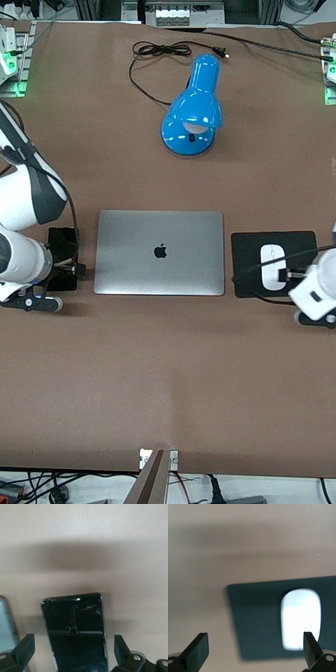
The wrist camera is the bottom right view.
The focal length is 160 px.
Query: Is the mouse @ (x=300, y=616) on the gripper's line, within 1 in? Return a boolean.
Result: false
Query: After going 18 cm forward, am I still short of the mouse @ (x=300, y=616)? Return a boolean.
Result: false
